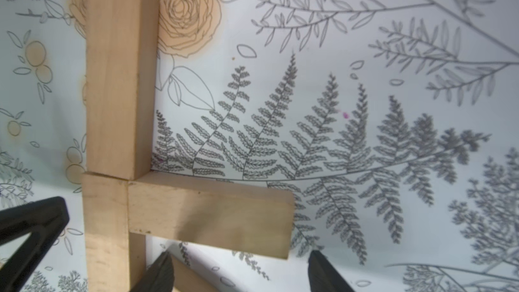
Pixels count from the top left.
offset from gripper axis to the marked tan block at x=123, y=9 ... left: 0.047m and up: 0.093m
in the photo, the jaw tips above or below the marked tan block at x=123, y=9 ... below
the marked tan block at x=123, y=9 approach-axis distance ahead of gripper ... 0.036m
